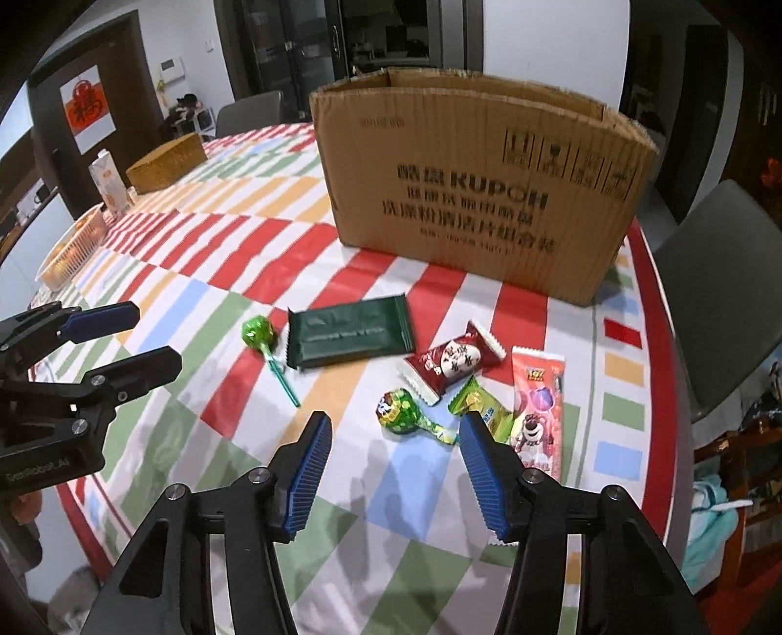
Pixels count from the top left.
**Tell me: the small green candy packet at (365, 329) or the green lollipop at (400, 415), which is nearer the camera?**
the green lollipop

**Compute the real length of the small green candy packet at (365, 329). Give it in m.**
approx. 0.09 m

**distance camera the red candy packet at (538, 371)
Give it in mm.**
approx. 175 mm

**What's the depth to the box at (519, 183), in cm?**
approx. 16 cm

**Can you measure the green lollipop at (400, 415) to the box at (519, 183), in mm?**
approx. 153 mm

